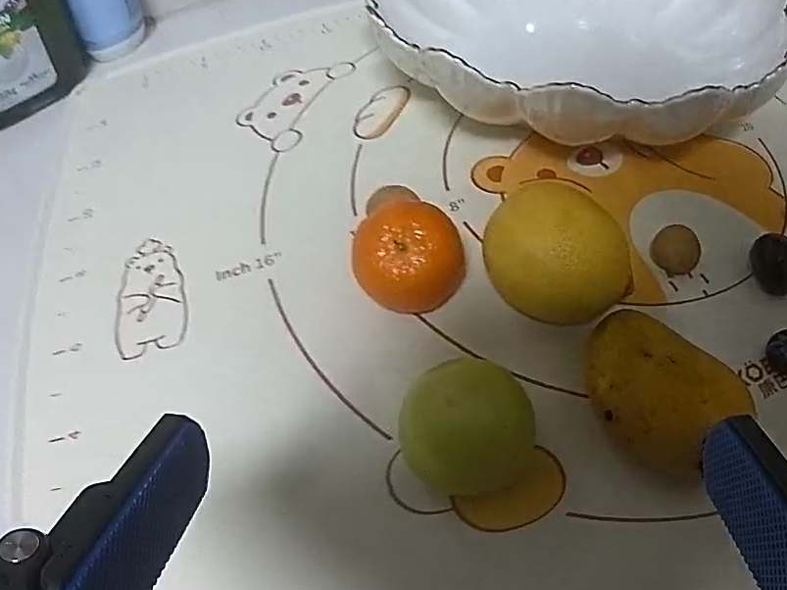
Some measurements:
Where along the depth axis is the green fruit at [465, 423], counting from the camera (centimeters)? 19.0 cm
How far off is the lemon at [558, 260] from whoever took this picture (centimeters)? 22.4 cm
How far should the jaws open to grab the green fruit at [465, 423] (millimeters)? 45 mm
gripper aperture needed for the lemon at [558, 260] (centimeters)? 5.9 cm
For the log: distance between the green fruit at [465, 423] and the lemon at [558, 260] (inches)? 2.8 in
